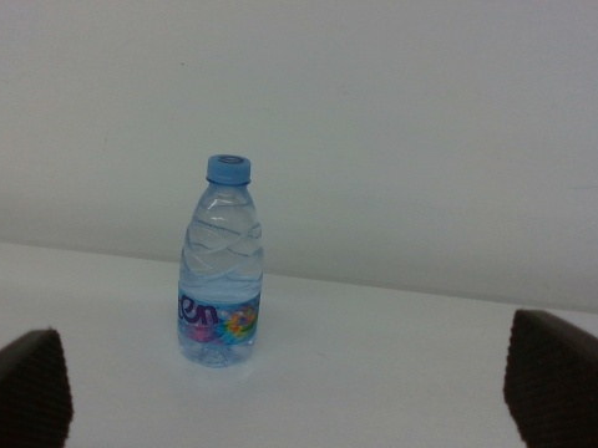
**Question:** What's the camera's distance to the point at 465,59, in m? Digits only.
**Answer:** 0.582

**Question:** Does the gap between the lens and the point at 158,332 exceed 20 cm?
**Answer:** yep

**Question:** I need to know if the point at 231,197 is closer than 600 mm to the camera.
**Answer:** yep

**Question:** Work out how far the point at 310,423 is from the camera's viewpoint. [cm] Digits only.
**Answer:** 40.1

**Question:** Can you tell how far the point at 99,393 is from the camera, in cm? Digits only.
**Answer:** 39.5

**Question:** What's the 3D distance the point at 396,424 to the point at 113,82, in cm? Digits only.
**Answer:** 43.5

